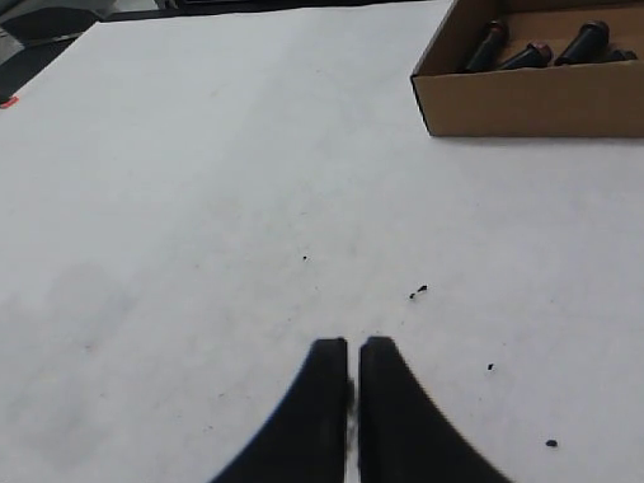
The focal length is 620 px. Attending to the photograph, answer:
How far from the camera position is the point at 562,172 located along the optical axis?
0.358 metres

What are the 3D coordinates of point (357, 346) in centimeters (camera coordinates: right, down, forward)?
(1.9, 5.4, 32.7)

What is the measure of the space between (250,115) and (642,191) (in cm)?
31.3

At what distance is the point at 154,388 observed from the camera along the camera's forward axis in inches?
14.10

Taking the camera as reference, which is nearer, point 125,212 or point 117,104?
point 125,212

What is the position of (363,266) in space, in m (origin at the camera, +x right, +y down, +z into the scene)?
(0.024, 0.014, 0.363)

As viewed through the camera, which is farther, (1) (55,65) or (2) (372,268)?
(1) (55,65)

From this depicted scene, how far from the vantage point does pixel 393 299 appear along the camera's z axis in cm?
33.9

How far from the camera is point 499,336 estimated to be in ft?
0.987

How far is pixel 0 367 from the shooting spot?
417 mm

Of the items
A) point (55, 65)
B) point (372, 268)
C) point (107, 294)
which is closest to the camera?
point (372, 268)

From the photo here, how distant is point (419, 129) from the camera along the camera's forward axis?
43.1 centimetres

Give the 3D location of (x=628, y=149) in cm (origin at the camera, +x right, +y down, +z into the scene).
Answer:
(17.5, -5.3, 35.1)

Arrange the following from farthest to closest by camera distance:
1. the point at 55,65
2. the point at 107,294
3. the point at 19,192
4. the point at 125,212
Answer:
the point at 55,65 → the point at 19,192 → the point at 125,212 → the point at 107,294

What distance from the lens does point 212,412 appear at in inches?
13.08

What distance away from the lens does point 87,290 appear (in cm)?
44.0

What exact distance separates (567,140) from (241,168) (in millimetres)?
233

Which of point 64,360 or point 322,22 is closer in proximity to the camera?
point 64,360

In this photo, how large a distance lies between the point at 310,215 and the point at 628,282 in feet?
0.641

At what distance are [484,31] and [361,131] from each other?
11.5 cm

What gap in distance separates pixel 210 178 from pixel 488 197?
0.714 feet

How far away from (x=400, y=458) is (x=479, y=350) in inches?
8.98

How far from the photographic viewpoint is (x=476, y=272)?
33.1 cm
